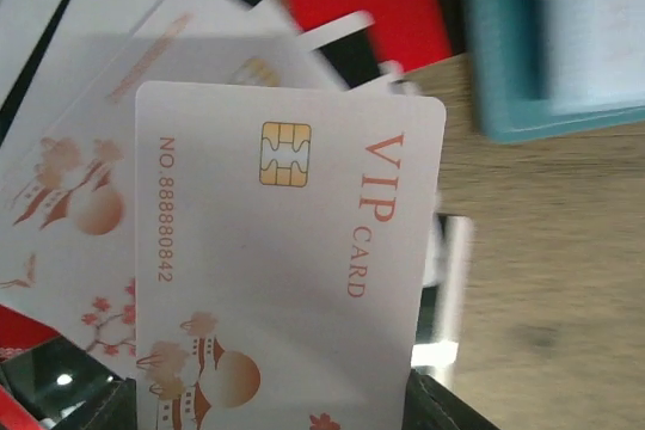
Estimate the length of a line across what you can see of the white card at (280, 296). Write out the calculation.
Real size ≈ 5.3 cm
Edges: (139, 294), (420, 299)
Apparent size = sqrt((420 - 139)^2 + (299 - 294)^2) = 281 px
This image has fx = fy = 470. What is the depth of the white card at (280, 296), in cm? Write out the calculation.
Depth = focal length * real size / apparent size = 470 * 5.3 / 281 = 8.9 cm
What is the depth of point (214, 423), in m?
0.093
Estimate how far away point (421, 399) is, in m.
0.083
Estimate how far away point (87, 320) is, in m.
0.114
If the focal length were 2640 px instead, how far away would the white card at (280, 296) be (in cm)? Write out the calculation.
Depth = focal length * real size / apparent size = 2640 * 5.3 / 281 = 49.8 cm
